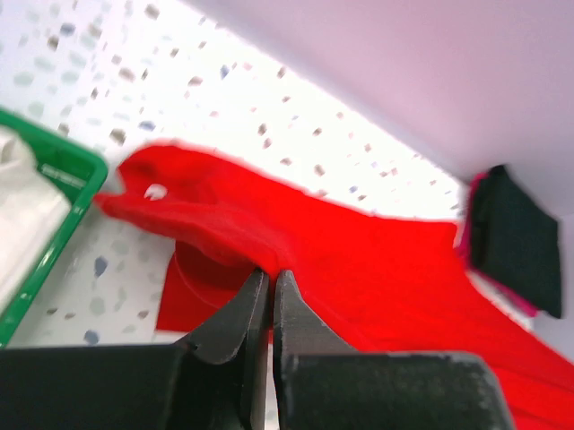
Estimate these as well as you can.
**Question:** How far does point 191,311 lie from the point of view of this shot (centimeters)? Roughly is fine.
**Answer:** 41 centimeters

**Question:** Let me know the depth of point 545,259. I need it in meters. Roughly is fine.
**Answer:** 0.74 meters

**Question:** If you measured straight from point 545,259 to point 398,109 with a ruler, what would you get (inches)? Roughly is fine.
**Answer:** 18 inches

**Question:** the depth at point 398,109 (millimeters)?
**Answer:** 658 millimeters

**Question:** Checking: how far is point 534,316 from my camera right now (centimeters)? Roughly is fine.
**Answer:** 74 centimeters

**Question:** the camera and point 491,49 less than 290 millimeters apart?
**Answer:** no

